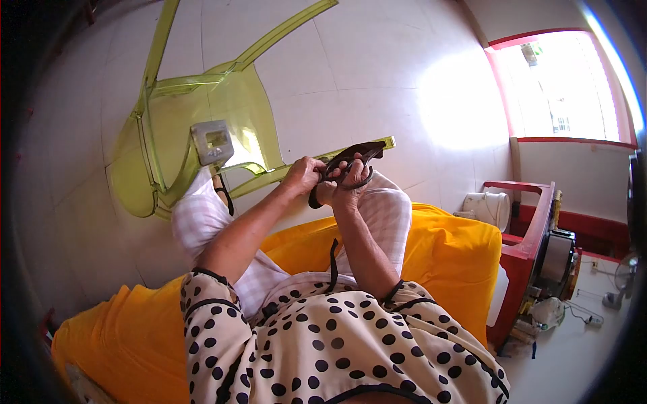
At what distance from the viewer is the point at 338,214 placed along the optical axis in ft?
1.365

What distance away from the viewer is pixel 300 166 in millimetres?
399

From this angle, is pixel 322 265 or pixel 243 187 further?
pixel 243 187

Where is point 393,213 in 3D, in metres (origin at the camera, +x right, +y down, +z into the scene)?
(0.150, 0.021, 0.467)

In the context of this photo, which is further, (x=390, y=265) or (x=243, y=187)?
(x=243, y=187)

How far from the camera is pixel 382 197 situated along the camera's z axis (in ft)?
1.614

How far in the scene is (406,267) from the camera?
550mm

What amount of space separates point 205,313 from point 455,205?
66.10 inches

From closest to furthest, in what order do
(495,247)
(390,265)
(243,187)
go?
(390,265) < (495,247) < (243,187)

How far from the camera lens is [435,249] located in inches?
21.74

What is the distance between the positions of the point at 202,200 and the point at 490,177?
2.381m

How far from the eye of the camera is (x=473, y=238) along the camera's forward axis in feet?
1.679

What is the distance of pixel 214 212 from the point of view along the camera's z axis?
0.325 m

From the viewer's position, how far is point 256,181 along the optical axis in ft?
2.449

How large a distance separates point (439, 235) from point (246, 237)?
0.528m

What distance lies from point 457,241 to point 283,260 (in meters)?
0.511

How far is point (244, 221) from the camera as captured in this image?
31.3 cm

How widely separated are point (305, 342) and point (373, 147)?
444 millimetres

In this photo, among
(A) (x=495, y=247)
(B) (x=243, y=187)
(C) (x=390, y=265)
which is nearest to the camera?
(C) (x=390, y=265)

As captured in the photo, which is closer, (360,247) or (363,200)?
(360,247)

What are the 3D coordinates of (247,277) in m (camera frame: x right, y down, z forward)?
(-0.157, 0.140, 0.356)

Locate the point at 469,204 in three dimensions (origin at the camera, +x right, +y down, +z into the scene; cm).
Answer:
(111.5, 0.2, 137.0)

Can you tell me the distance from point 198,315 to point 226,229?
14.6cm
